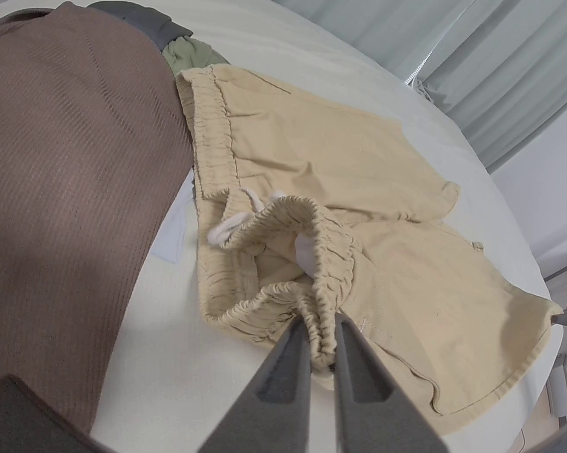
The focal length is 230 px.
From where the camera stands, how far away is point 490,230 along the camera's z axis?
443mm

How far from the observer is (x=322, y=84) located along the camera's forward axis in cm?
38.2

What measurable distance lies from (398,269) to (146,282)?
0.749ft

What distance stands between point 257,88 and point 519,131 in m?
2.160

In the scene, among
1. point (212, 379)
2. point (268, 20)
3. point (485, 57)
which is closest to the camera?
point (212, 379)

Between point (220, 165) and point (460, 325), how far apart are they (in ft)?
1.040

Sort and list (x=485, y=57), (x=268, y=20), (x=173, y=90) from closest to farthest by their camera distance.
(x=173, y=90) < (x=268, y=20) < (x=485, y=57)

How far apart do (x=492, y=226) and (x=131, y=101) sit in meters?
0.780

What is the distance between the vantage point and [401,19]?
2.402 feet

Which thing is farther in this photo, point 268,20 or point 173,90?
point 268,20

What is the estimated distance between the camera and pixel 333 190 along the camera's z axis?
0.646 ft

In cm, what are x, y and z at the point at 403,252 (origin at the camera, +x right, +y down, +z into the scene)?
(13.7, 3.3, 24.0)

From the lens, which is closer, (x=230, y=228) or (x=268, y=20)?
(x=230, y=228)

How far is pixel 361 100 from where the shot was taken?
1.442 ft

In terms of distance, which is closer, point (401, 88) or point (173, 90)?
point (173, 90)

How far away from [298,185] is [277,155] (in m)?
0.033

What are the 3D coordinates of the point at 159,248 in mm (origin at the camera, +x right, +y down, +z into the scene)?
(-83, 16, 144)

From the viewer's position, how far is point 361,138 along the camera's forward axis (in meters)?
0.325

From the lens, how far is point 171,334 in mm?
126

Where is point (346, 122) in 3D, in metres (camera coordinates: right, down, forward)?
(0.097, -0.164, 0.326)

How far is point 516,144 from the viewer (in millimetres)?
1211

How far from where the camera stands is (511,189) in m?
1.304

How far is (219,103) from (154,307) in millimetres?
162
